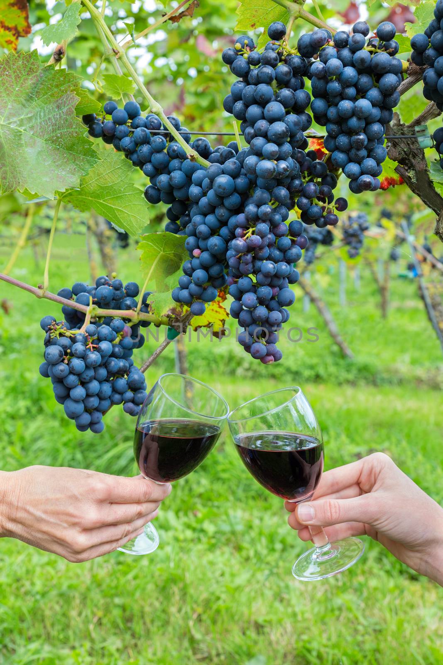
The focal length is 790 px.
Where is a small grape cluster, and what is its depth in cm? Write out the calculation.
Location: (354, 97)
Opposite edges: (353, 26), (361, 191)
Size in the image = sqrt((361 - 353)**2 + (191 - 26)**2) = 165 px
True size ~ 11.4 cm
Depth = focal length * true size / size in the image = 790 * 11.4 / 165 = 54.6 cm
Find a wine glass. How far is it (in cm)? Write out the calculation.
Location: (290, 467)
Opposite edges: (261, 395), (334, 574)
Size in the image = sqrt((334 - 261)**2 + (574 - 395)**2) = 193 px
True size ~ 17.7 cm
Depth = focal length * true size / size in the image = 790 * 17.7 / 193 = 72.5 cm
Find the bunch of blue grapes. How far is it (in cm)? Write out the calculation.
Location: (240, 189)
Opposite edges: (235, 43), (253, 357)
Size in the image = sqrt((253 - 235)**2 + (357 - 43)**2) = 315 px
True size ~ 23.0 cm
Depth = focal length * true size / size in the image = 790 * 23.0 / 315 = 57.7 cm
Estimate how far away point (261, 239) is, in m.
0.553
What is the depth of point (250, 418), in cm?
71.0
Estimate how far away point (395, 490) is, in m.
0.785
